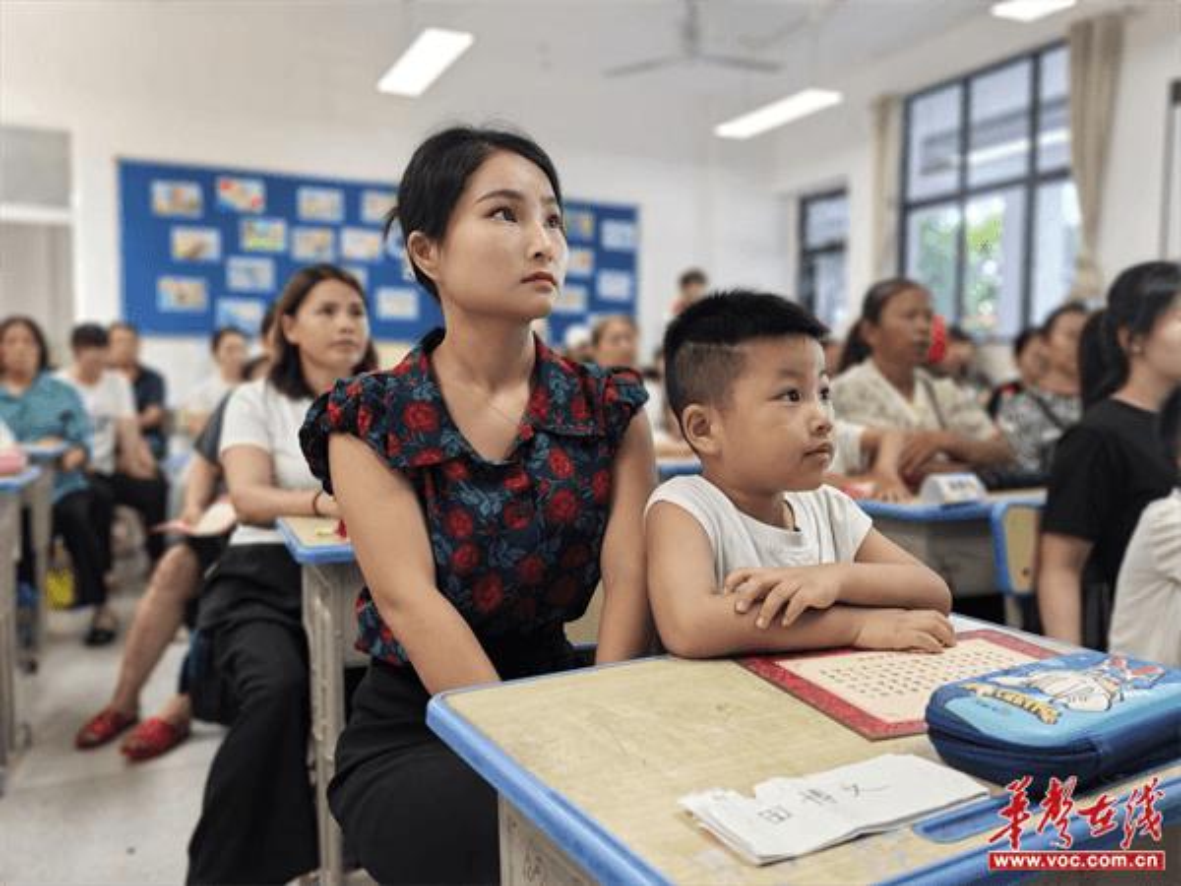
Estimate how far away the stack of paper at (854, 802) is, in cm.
61.5
